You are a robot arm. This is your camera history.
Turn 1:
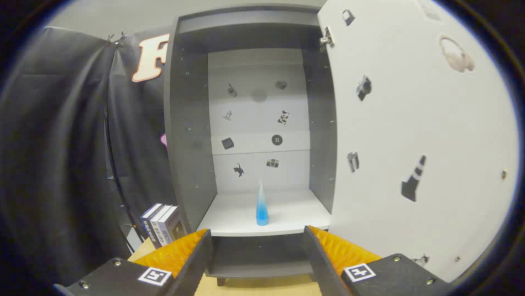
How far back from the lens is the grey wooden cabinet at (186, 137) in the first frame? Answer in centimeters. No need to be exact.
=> 39 cm.
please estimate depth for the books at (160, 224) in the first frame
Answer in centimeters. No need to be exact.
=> 51 cm.
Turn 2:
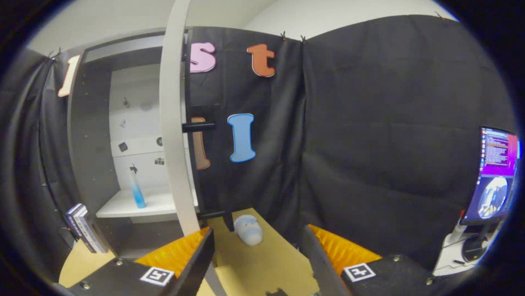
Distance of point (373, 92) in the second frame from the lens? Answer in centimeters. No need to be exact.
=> 64 cm.
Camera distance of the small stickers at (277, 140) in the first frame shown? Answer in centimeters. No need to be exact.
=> 62 cm.
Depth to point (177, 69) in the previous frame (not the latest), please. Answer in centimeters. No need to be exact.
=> 33 cm.
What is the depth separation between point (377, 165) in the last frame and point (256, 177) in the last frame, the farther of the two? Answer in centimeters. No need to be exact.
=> 31 cm.
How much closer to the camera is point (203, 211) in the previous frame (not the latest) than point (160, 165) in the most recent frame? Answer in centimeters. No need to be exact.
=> 21 cm.
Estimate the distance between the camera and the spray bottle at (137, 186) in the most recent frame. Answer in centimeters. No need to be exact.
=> 44 cm.
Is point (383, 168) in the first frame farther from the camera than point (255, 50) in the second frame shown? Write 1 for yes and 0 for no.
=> 0
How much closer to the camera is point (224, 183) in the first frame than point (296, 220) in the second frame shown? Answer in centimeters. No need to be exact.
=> 49 cm.
